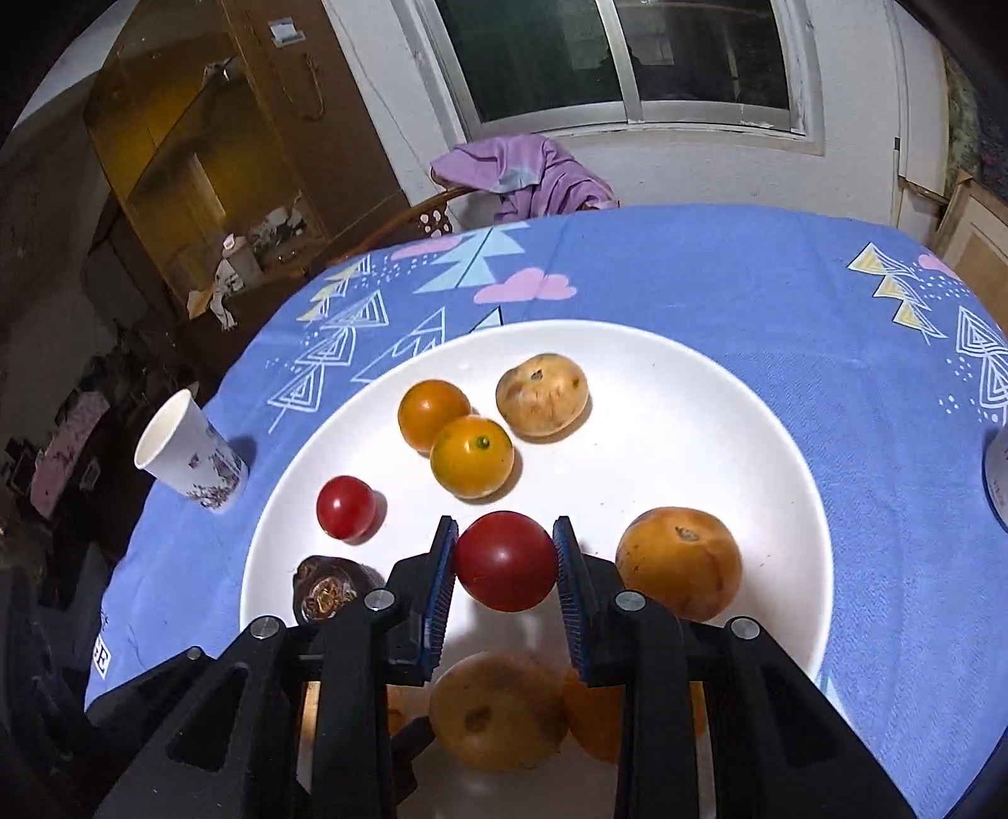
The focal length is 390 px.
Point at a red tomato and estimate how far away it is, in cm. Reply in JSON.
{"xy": [505, 555], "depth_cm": 10.0}
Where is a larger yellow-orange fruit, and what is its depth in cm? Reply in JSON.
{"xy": [677, 555], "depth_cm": 10.4}
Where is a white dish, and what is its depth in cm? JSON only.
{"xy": [673, 430], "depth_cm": 16.8}
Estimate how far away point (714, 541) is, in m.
0.103
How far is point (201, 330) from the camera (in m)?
1.150
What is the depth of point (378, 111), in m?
0.901
